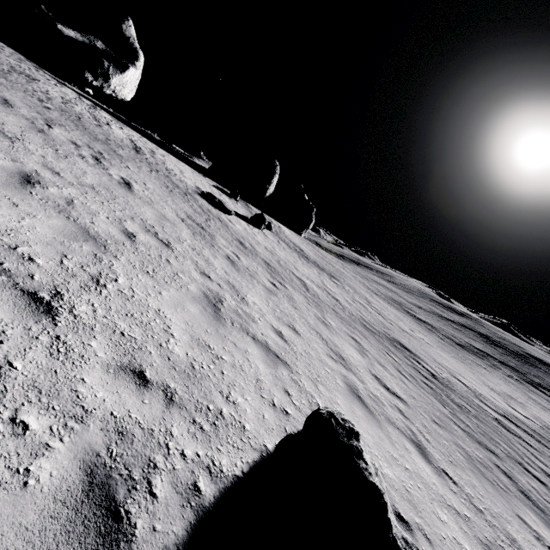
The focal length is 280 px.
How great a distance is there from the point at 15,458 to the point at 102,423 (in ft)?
2.05

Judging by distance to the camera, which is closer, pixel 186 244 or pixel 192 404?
pixel 192 404

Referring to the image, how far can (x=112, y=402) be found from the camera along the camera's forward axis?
2.70m

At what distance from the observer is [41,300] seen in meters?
3.16

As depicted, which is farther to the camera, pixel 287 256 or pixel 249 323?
pixel 287 256

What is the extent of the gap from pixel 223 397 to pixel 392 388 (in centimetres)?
717

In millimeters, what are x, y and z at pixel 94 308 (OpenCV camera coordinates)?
(-2360, 434, 3605)

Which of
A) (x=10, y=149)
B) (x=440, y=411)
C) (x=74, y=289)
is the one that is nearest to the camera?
(x=74, y=289)

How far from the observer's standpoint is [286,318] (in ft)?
27.2

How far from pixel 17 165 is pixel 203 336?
5.11 meters

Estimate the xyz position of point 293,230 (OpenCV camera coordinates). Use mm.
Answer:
(3137, -7514, 46688)

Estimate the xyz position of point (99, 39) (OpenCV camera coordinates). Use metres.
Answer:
(-4.12, -5.53, 6.45)

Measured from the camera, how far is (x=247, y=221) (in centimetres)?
2291

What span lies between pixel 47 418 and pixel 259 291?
6815mm

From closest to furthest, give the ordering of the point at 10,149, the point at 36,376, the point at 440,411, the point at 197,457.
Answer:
the point at 36,376
the point at 197,457
the point at 10,149
the point at 440,411

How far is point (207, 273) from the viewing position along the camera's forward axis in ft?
23.9

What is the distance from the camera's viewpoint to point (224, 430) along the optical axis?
3.29 metres

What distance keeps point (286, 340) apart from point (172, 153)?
27.6 meters

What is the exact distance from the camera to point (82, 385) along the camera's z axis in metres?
2.65

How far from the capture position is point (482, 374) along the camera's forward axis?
78.9ft

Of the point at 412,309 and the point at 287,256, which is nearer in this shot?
the point at 287,256

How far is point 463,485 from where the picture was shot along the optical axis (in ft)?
19.9

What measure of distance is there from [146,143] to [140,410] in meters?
24.0
